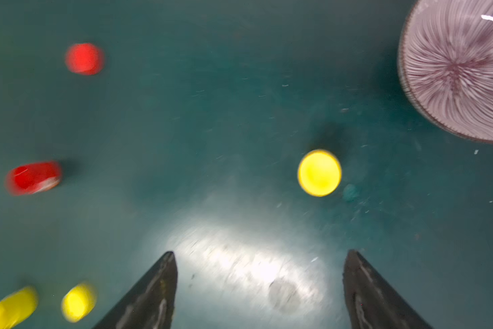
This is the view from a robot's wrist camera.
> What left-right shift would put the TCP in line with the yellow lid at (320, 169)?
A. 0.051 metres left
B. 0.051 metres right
B.
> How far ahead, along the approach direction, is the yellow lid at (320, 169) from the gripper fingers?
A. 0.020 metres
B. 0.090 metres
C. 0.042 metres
B.
